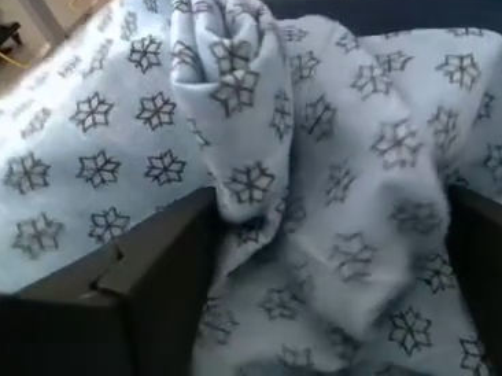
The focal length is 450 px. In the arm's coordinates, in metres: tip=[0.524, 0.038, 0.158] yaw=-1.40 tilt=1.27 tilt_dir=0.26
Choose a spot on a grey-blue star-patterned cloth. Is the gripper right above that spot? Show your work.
Grey-blue star-patterned cloth: at (298, 143)
Going straight down, the gripper lands at: (328, 210)
Gap right in the image ≈ -0.002 m
Gap up in the image ≈ 0.003 m
Image right, in the arm's axes = (cos(yaw), sin(yaw)) = (cos(-1.40), sin(-1.40)) = (0.170, -0.985)
Image up, in the arm's axes = (-sin(yaw), cos(yaw)) = (0.985, 0.170)
Move = gap right · image right + gap up · image up = -0.002 · (0.170, -0.985) + 0.003 · (0.985, 0.170) = (0.003, 0.002) m
Goal = tip + move = (0.524, 0.038) + (0.003, 0.002) = (0.527, 0.040) m
Length of the move = √(0.003² + 0.002²) = 0.004 m
Lined up (within 0.02 m)? 0.004 < 0.02, so yes
